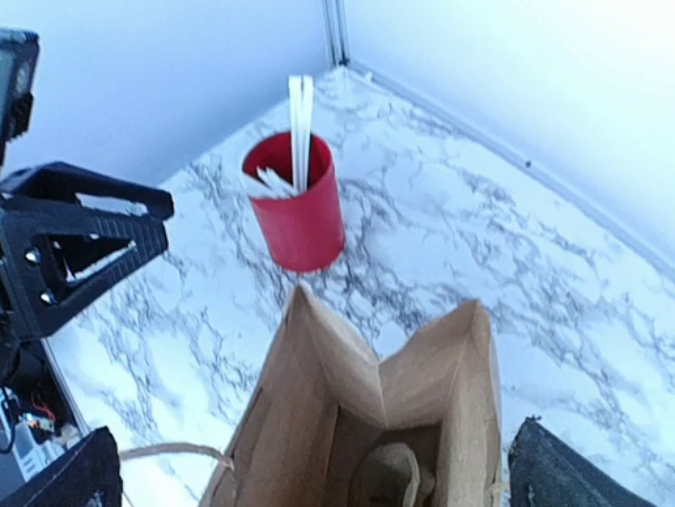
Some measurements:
Query: Camera distance of point (x=659, y=432) (cm)? Return JSON.
Result: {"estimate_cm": 42.3}
Query: How far away does point (x=417, y=219) sit from the point where this was shot (cm)? Return JSON.
Result: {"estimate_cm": 61.9}
Query: hey which is further back, point (x=49, y=184) or point (x=89, y=328)
Return JSON.
Result: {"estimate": "point (x=89, y=328)"}
Query: Is point (x=421, y=210) nearer the camera than point (x=317, y=384) is? Return JSON.
Result: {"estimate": false}
Query: Work out how far point (x=250, y=172) is from the camera's viewpoint. In cm, please. Return JSON.
Result: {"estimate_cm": 50.4}
